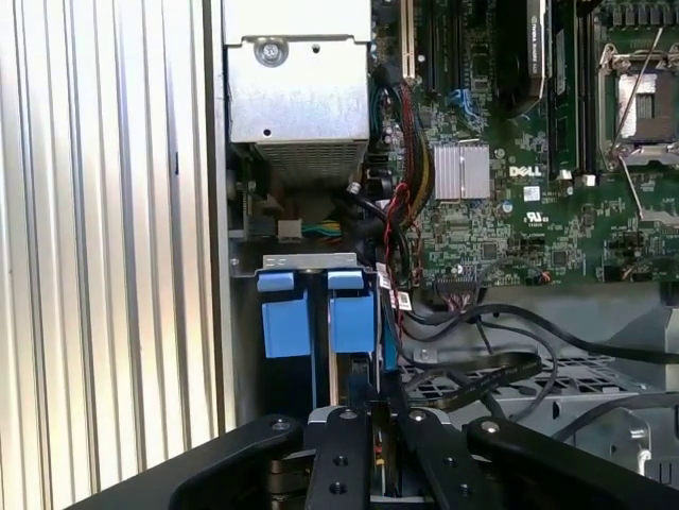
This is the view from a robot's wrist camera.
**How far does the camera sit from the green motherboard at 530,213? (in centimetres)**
Around 33.9 cm.

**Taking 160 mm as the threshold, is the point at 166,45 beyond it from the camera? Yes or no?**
Yes.

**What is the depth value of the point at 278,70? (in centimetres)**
Around 18.6 cm.

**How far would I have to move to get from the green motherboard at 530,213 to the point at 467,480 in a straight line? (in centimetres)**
Around 30.2 cm.

